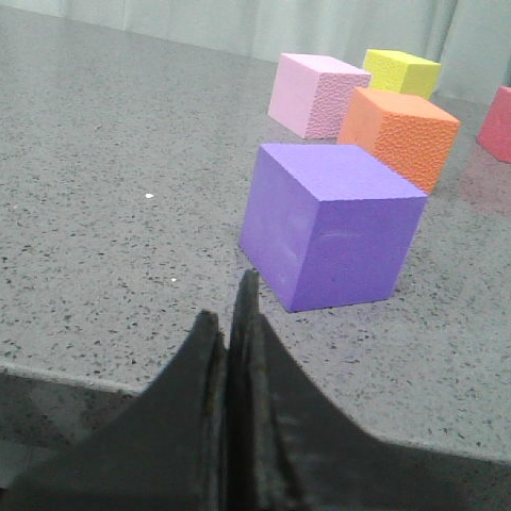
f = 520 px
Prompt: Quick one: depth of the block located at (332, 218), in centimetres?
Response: 22.2 centimetres

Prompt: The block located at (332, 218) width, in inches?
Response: 3.2 inches

